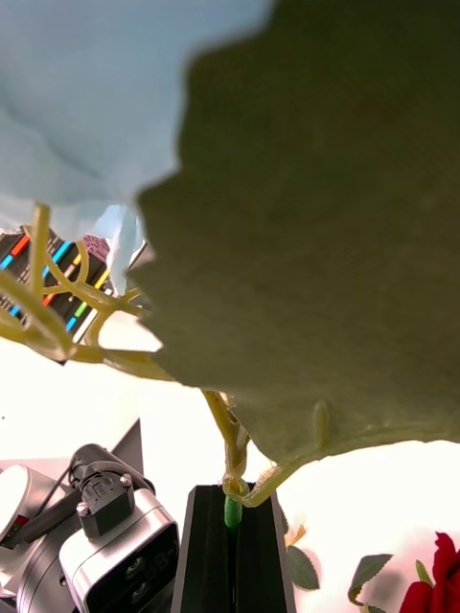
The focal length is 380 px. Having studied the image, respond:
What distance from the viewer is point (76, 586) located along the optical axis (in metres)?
0.140

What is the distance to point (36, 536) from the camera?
0.857ft

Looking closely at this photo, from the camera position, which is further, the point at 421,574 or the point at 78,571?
the point at 421,574

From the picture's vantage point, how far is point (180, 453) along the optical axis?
65.5 cm

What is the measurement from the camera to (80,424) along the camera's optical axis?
2497 mm

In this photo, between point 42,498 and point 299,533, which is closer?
point 42,498

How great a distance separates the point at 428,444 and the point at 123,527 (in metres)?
0.294

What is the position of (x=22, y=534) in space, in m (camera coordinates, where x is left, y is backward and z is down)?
(0.142, -0.262, 0.160)

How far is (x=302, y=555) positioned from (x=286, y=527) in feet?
0.120

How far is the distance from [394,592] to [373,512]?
0.060 meters

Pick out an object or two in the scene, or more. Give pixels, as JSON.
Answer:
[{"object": "bloom", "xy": [87, 97]}]

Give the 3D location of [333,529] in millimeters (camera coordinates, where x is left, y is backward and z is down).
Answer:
(-105, -363, 216)

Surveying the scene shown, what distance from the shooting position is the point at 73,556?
0.147 metres

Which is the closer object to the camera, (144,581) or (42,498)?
(144,581)

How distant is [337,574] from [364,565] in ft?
0.103

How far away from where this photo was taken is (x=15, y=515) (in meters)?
0.264

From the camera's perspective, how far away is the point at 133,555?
149mm

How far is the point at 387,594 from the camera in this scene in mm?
298
